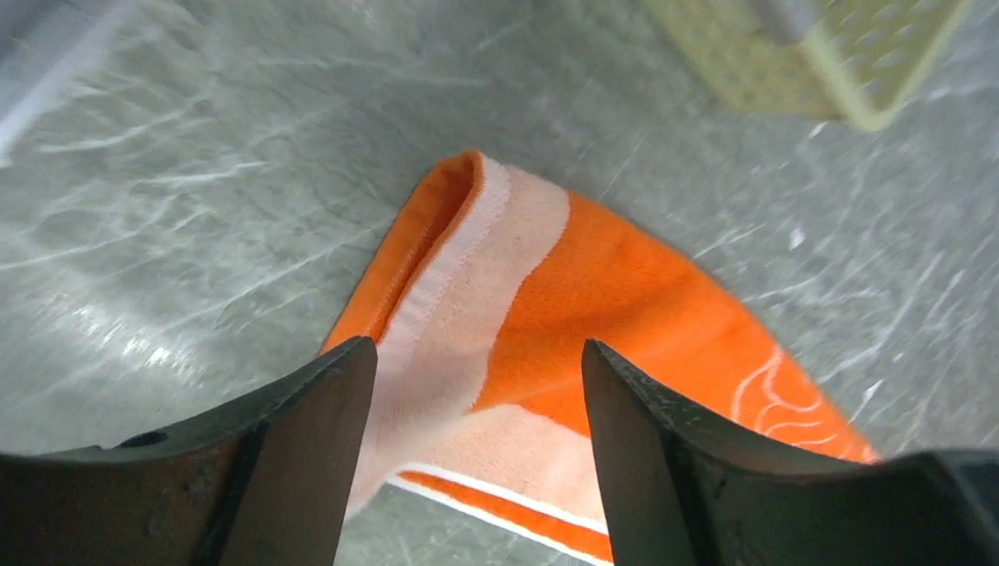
Let me know the depth of the orange towel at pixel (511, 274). I need it in inches. A rough figure will do. Answer: 9 in
Which side of the fingers is the basket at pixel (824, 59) on, and how far over, in inches? A rough figure will do. Answer: 5 in to the right
Say whether the arm needs to shift left or right to align with the orange towel. Answer: right
How far should the end effector advance along its axis to be level with the basket, in inches? A rough figure will do. Answer: 4 in
